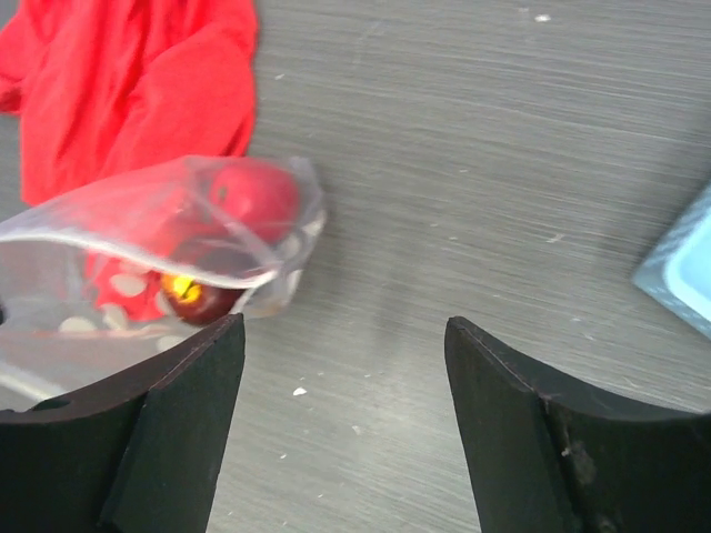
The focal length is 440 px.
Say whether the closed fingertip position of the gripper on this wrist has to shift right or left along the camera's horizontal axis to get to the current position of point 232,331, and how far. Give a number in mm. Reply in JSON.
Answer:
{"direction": "left", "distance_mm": 33}

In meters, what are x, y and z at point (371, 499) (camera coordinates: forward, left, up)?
(0.394, -0.020, -0.207)

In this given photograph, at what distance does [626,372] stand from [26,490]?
0.416 metres

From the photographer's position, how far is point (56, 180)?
48.2 centimetres

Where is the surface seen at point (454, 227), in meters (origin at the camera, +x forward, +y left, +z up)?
(0.403, -0.097, 0.041)

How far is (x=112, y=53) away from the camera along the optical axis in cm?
45.5

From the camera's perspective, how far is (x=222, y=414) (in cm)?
12.3

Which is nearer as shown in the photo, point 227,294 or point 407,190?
point 227,294

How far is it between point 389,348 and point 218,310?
0.158 m

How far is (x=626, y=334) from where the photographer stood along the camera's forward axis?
14.38 inches

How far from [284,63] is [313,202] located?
155 mm

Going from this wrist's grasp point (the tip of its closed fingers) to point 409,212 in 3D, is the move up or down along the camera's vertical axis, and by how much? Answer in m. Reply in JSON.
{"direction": "up", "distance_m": 0.074}

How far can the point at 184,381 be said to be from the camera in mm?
95

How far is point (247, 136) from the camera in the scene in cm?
44.9

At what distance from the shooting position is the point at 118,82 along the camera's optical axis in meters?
0.453

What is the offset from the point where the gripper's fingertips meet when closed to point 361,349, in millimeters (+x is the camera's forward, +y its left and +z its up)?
(260, -14, -55)

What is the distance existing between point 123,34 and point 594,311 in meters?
0.530

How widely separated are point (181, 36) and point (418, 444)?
471 millimetres

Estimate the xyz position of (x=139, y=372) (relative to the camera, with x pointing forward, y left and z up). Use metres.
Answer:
(0.094, 0.046, -0.022)

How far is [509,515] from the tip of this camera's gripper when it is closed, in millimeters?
77

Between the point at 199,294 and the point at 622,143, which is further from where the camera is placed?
the point at 622,143

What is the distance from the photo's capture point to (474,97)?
411 millimetres

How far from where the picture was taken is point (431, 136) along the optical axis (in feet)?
1.364

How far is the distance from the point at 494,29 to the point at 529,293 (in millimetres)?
254

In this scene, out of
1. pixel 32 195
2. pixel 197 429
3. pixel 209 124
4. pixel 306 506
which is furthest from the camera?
pixel 32 195

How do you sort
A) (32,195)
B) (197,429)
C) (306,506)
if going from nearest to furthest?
(197,429) → (306,506) → (32,195)

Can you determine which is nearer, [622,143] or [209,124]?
[622,143]
